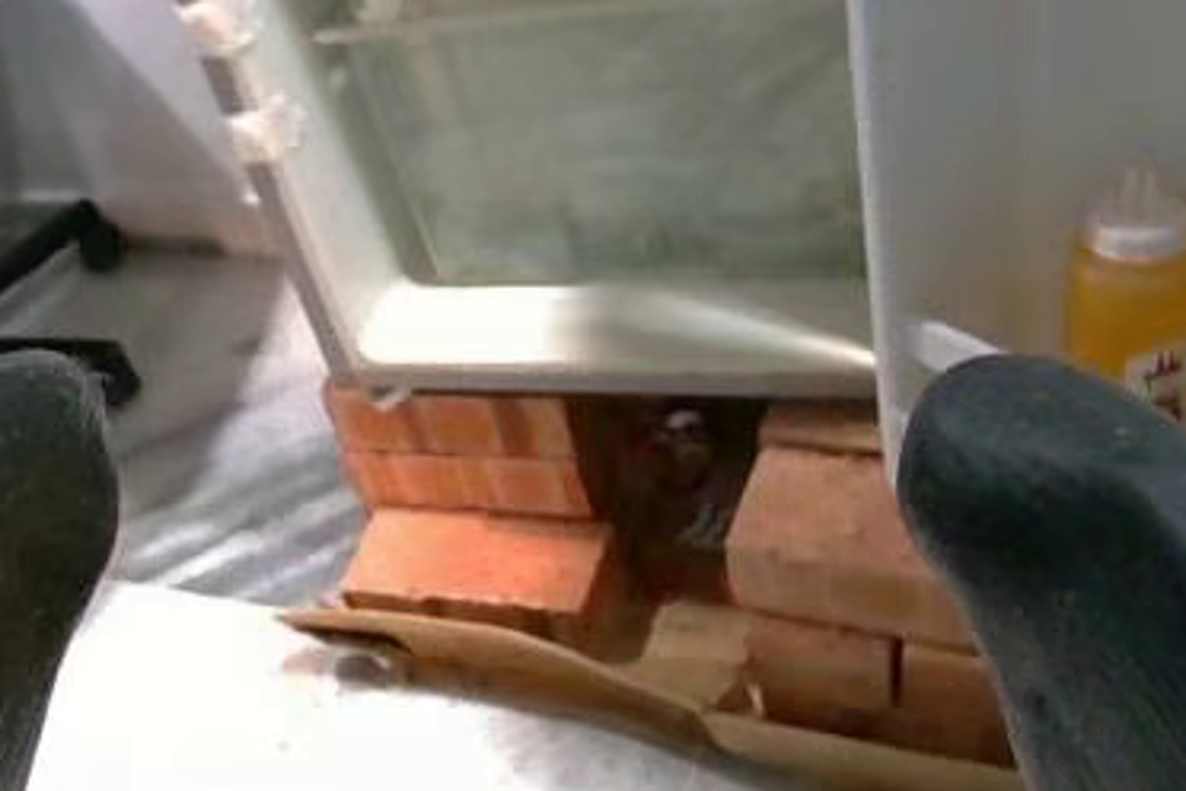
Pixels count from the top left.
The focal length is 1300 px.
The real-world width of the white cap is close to 3.3cm.
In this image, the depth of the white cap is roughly 47.5cm.
